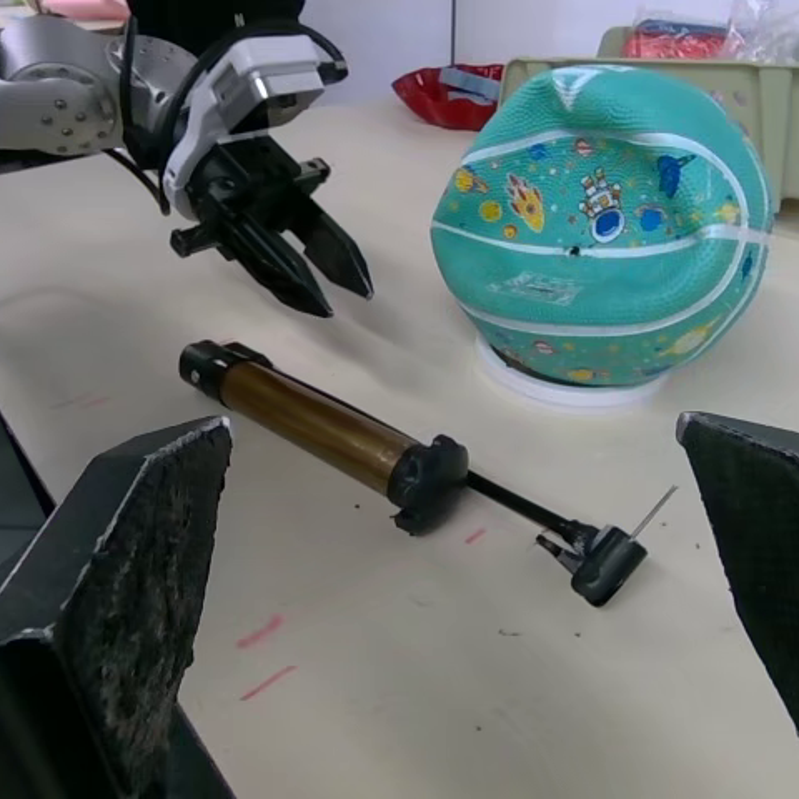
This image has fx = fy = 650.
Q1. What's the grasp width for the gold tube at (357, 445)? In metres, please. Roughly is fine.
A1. About 0.03 metres

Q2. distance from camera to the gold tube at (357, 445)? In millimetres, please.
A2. About 301 millimetres

